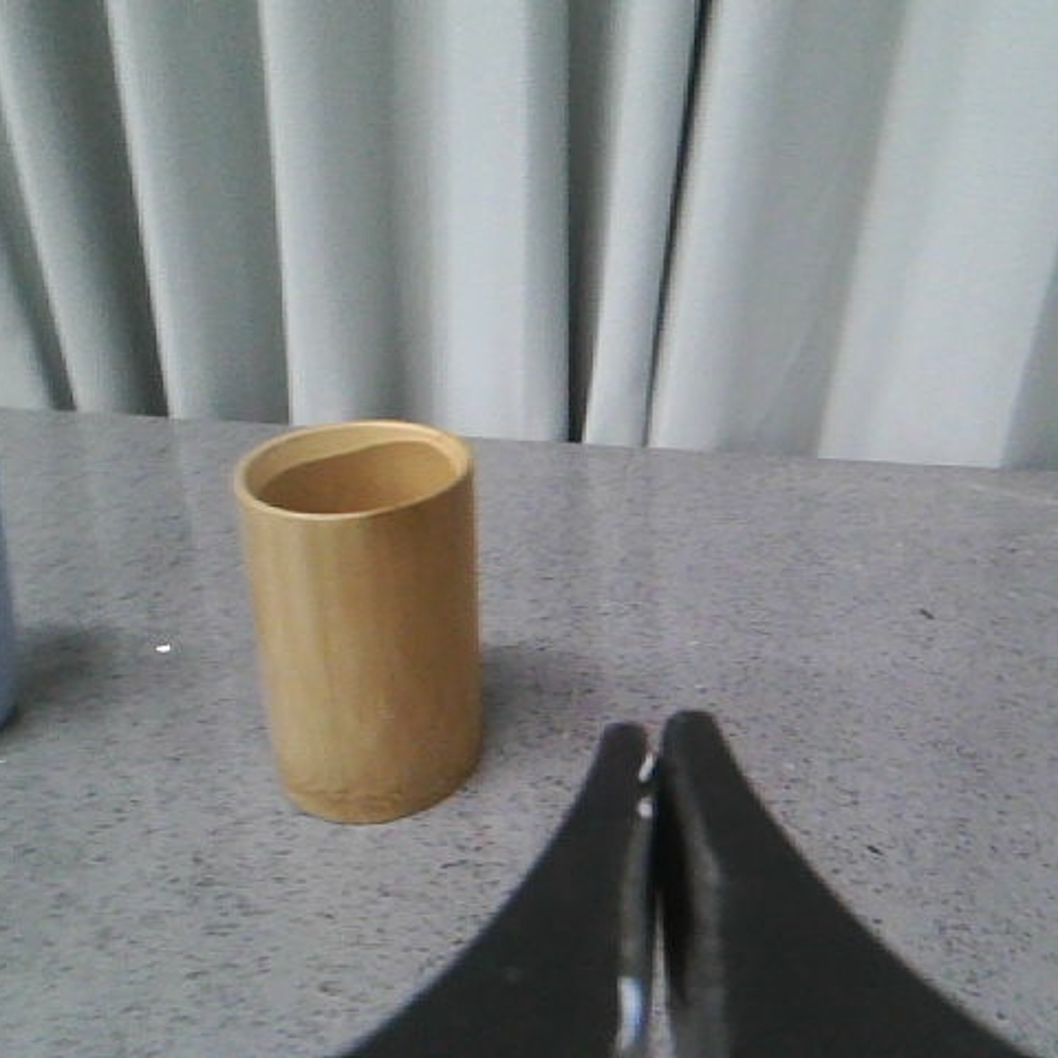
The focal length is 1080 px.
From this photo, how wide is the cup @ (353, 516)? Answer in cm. 7.4 cm
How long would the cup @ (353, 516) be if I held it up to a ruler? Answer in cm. 14.7 cm
